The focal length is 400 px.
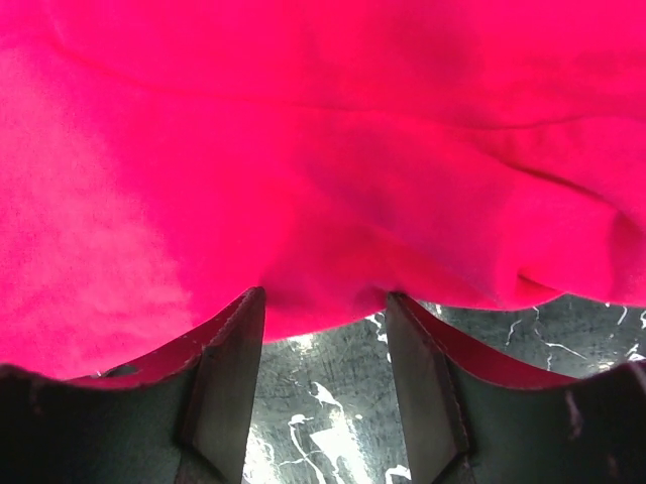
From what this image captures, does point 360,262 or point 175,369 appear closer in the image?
point 175,369

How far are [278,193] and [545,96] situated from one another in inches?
3.51

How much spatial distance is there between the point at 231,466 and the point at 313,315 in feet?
0.21

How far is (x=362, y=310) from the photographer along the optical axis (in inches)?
5.95

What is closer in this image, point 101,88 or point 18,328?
point 101,88

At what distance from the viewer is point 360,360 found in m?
0.17

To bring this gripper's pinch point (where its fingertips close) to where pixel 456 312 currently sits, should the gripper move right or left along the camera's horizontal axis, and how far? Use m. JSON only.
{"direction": "right", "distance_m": 0.052}

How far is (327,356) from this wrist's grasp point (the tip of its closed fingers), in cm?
3.3

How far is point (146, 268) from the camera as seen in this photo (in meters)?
0.15

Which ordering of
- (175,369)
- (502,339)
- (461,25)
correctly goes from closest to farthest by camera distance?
(175,369) < (461,25) < (502,339)

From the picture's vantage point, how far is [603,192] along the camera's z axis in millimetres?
121

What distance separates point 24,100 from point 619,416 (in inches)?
6.90

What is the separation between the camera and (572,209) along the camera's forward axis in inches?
4.88

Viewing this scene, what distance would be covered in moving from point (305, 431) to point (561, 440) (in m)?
0.16

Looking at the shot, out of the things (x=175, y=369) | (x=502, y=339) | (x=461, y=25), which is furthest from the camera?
(x=502, y=339)

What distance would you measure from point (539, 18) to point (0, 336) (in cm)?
22.9

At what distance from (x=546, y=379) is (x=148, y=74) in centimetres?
13.9

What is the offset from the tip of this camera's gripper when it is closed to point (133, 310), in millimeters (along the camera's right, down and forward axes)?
(-76, 6, 8)

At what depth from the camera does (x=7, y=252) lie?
0.504 ft

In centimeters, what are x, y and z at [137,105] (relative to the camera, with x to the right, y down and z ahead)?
(-6.4, -4.8, 13.2)

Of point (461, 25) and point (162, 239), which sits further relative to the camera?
point (162, 239)

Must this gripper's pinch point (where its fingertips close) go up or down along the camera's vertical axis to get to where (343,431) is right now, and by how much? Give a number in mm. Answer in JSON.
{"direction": "down", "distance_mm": 66}

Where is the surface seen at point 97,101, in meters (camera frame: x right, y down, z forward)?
(-0.078, -0.049, 0.132)

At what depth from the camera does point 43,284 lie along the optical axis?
6.19 inches

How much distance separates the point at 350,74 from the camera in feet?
0.40

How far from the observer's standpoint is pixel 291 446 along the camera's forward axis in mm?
190

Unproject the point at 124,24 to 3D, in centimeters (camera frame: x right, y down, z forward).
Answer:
(-6.3, -6.9, 12.2)
